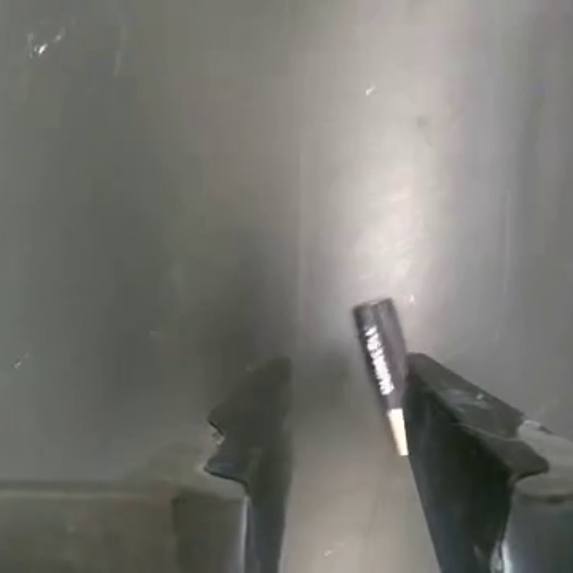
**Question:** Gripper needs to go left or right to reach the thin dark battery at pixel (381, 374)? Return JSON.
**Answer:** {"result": "right"}

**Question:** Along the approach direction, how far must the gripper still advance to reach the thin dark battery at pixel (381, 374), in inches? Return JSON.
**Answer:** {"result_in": 1.5}

